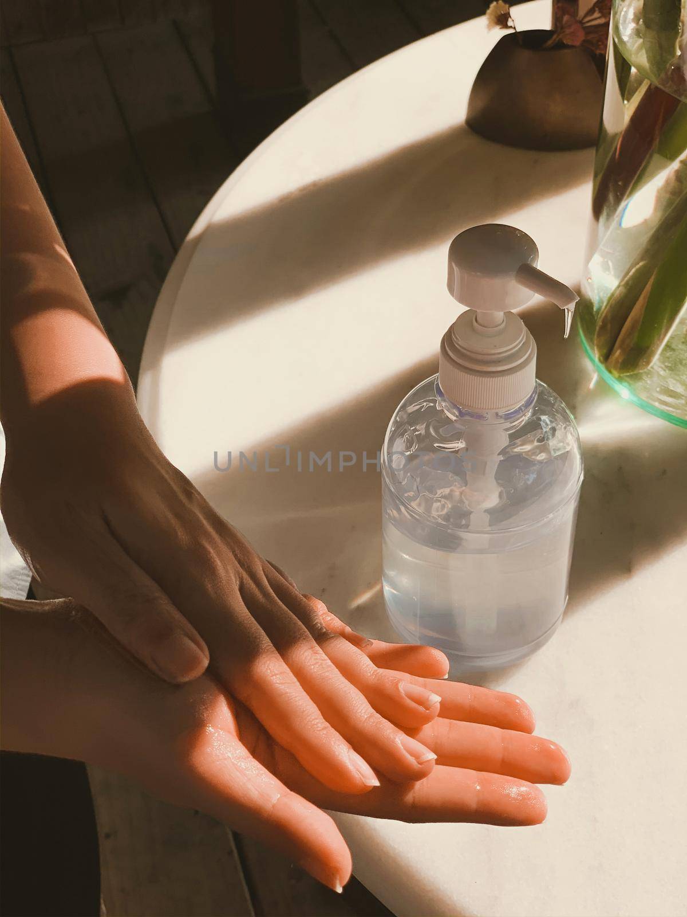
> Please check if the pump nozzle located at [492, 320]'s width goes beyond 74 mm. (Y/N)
N
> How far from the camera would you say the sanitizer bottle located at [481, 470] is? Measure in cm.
54.8 cm
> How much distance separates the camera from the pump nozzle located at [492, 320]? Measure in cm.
48.8 cm
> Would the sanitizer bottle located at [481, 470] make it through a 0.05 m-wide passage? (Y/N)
N
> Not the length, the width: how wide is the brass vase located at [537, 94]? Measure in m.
0.068 m
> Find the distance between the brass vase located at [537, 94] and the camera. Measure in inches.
29.4 in
